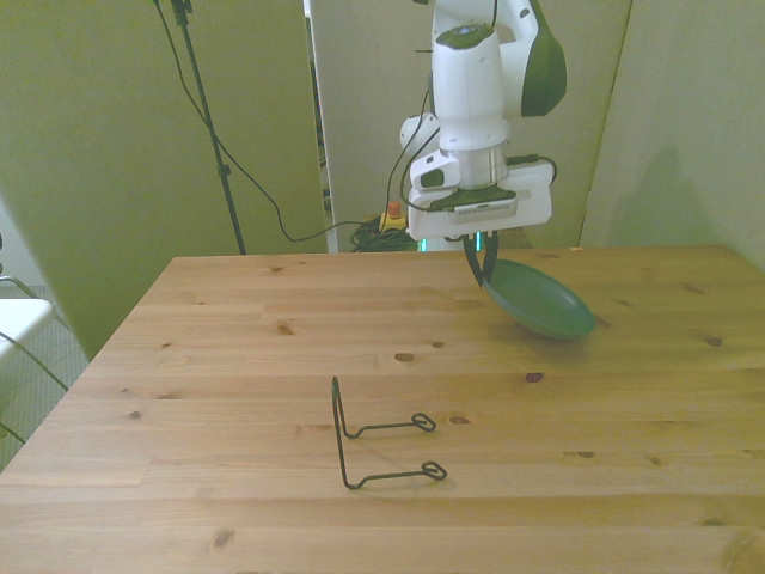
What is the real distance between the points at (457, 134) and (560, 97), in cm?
16.1
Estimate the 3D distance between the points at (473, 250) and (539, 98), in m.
0.219
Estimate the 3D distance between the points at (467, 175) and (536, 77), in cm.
15.2
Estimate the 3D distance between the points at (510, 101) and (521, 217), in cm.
15.4
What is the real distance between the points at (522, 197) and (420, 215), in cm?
14.1
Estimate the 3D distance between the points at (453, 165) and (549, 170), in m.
0.138
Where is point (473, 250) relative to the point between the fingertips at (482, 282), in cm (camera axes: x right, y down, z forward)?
-2.1, -4.7, -4.2
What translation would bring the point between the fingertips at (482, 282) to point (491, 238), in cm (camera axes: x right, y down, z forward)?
0.3, -6.3, -5.3
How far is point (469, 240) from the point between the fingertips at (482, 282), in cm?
8.4
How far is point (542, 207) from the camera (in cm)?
64.4
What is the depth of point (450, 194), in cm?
62.7
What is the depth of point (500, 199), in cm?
64.2
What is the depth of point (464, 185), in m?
0.608
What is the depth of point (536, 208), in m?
0.645
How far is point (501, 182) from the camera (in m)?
0.627
